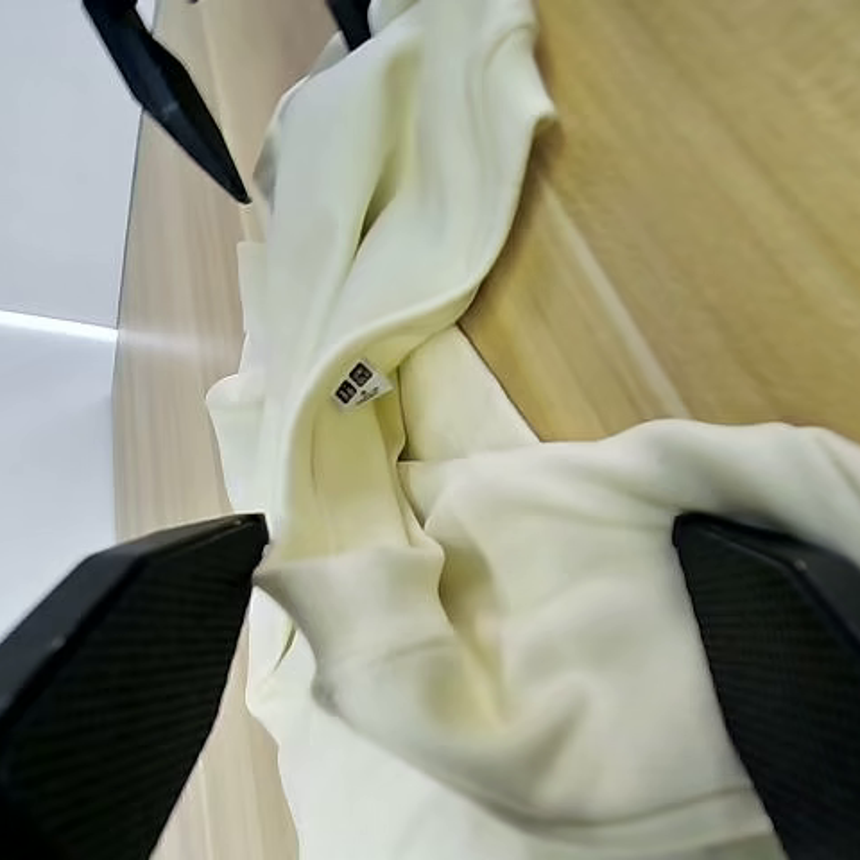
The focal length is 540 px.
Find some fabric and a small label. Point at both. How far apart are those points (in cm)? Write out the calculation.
Fabric: pixel (491, 672), depth ≈ 10.0 cm
Small label: pixel (364, 384), depth ≈ 14.3 cm
Gap in the image plane ≈ 6.8 cm
Depth gap = 14.3 - 10.0 = 4.3 cm
Distance = sqrt(gap in the image plane^2 + depth gap^2) = sqrt(6.8^2 + 4.3^2) = 8.0 cm
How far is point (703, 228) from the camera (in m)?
0.094
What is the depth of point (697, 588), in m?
0.082
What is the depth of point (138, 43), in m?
0.177
